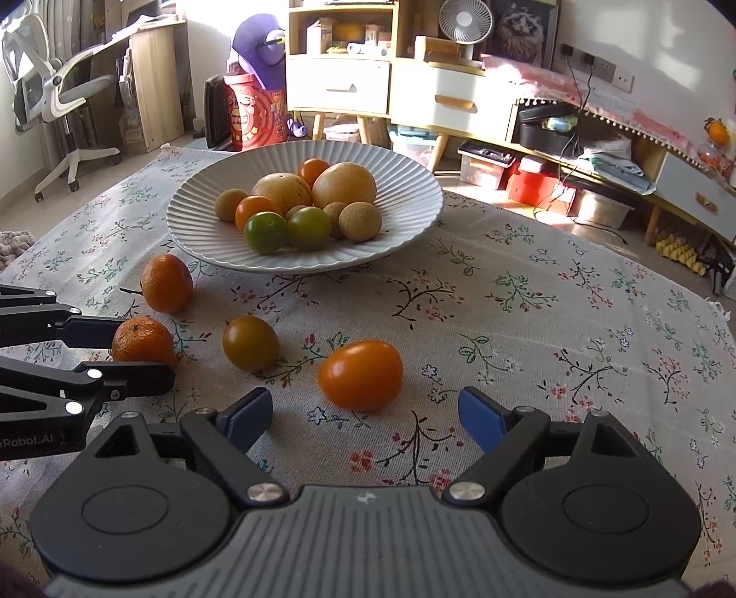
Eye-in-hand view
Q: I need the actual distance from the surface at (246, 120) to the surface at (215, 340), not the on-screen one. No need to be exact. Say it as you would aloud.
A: fifty-two inches
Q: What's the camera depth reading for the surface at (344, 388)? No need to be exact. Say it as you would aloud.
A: six inches
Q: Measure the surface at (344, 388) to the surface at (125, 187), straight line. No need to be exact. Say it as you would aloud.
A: fifteen inches
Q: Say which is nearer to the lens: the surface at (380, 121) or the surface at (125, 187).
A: the surface at (125, 187)
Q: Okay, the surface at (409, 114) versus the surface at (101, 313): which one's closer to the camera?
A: the surface at (101, 313)
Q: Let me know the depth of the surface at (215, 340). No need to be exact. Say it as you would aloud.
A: seven inches
